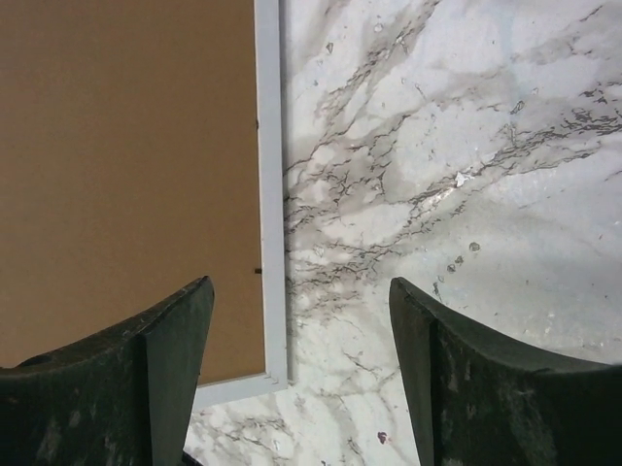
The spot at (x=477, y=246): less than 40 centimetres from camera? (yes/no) Yes.
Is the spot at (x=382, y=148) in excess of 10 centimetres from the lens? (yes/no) Yes.
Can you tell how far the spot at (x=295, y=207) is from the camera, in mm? 306 millimetres.
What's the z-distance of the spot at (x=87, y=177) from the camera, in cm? 24.4 centimetres.
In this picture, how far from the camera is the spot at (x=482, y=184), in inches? 7.9 inches.
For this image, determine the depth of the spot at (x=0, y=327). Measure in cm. 23.7 centimetres.
